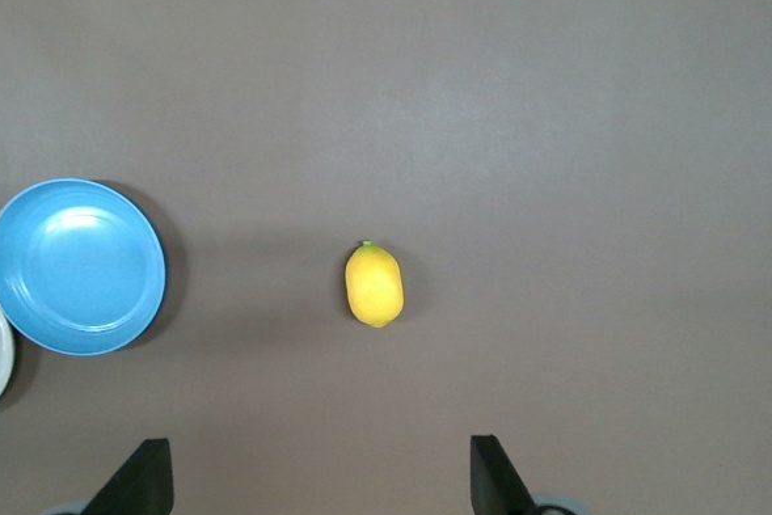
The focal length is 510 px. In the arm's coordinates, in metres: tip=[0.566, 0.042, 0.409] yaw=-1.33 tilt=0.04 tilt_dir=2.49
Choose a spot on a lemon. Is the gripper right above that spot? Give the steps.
Lemon: pixel (374, 279)
Where the gripper would land: (354, 265)
Offset right in the image ≈ 0.020 m
Offset up in the image ≈ -0.013 m
Image right, in the arm's axes = (cos(yaw), sin(yaw)) = (cos(-1.33), sin(-1.33)) = (0.238, -0.971)
Image up, in the arm's axes = (-sin(yaw), cos(yaw)) = (0.971, 0.238)
Move = offset right * image right + offset up * image up = 0.020 * (0.238, -0.971) + (-0.013) * (0.971, 0.238) = (-0.008, -0.023) m
New position = tip + move = (0.566, 0.042) + (-0.008, -0.023) = (0.558, 0.019) m
Distance to move = sqrt((-0.008)^2 + (-0.023)^2) = 0.024 m
Lined up (within 0.02 m)? 0.024 >= 0.02, so no
